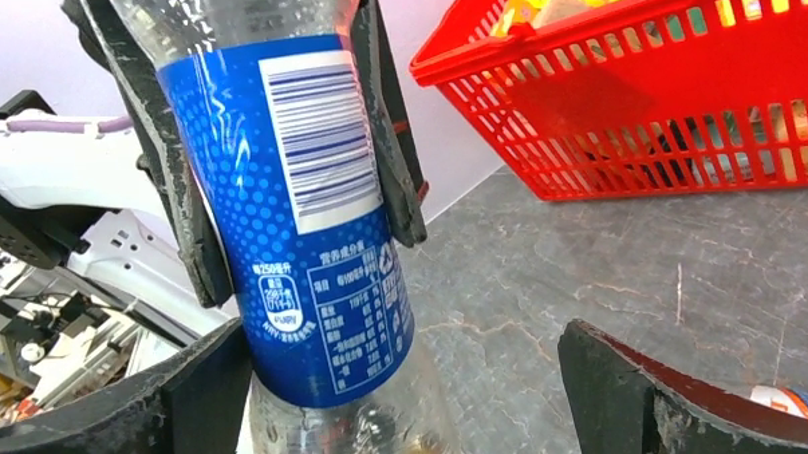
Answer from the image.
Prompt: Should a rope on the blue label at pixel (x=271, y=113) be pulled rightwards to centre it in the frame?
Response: yes

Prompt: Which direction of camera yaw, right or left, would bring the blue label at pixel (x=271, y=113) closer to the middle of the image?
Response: left

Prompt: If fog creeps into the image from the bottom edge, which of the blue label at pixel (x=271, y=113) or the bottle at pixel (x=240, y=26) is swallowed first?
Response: the blue label

